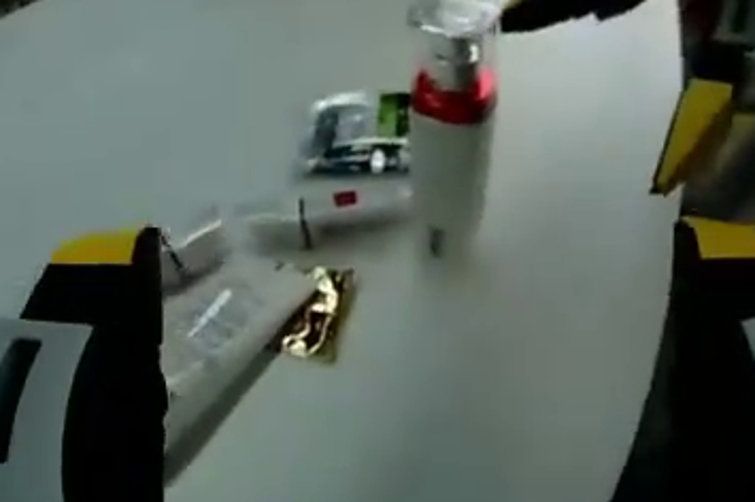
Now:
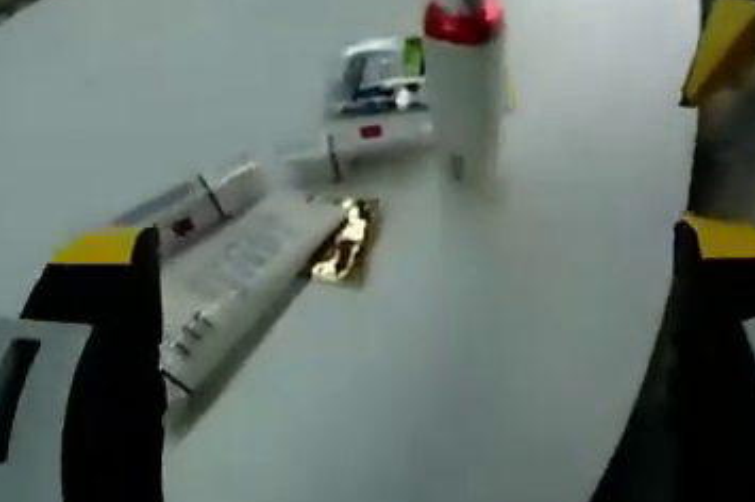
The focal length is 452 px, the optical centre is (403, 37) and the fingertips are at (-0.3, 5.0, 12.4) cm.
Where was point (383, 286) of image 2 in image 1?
[357, 361]
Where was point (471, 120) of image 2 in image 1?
[454, 195]
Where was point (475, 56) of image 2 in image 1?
[464, 135]
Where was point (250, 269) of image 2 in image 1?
[216, 340]
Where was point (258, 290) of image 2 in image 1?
[224, 362]
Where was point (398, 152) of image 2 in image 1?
[373, 221]
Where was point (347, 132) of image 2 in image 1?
[320, 198]
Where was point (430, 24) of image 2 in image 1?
[419, 98]
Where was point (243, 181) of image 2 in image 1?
[209, 241]
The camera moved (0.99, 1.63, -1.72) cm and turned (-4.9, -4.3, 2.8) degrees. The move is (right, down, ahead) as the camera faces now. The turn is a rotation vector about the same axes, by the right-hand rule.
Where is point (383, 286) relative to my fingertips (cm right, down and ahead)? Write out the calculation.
In image 1: (357, 361)
Lens distortion: too large to triangulate
Depth by eye ~ 22.7 cm
Right of the camera ~ -1.1 cm
Down from the camera ~ 14.0 cm
From the fingertips = (right, down, depth) - fingertips = (-1.1, 14.0, 22.7) - (-0.3, 5.0, 12.4) = (-0.8, 9.0, 10.3) cm
Is that point where the fingertips would close? no
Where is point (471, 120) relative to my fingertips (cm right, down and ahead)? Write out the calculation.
In image 1: (454, 195)
Lens distortion: too large to triangulate
Depth by eye ~ 24.0 cm
Right of the camera = (x - centre x) * depth / focal length = (471 - 403) * 24.0 / 452 = 3.6 cm
Down from the camera = (y - centre y) * depth / focal length = (120 - 37) * 24.0 / 452 = 4.4 cm
From the fingertips = (right, down, depth) - fingertips = (3.6, 4.4, 24.0) - (-0.3, 5.0, 12.4) = (3.9, -0.6, 11.6) cm
Is that point where the fingertips would close? no
